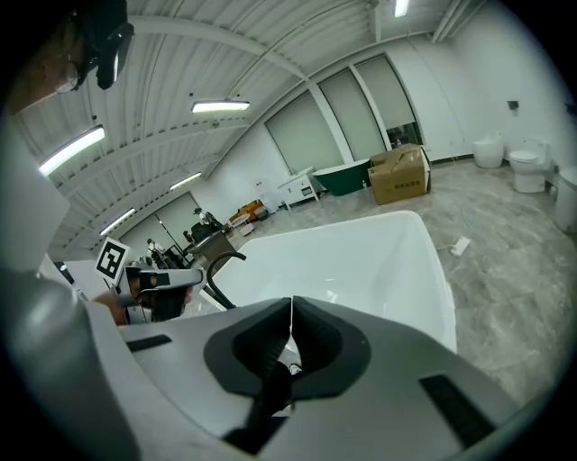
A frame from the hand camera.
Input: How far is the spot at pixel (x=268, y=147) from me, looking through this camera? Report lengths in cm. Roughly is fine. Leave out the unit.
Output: 365
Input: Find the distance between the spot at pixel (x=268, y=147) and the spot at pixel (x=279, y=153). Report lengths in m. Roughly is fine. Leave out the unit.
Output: 0.41
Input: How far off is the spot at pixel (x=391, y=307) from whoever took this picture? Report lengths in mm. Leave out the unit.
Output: 604
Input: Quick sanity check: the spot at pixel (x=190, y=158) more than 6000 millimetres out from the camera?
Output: nope
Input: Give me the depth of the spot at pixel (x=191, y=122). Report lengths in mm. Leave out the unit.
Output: 2016
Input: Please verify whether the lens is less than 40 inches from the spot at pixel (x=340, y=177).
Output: nope
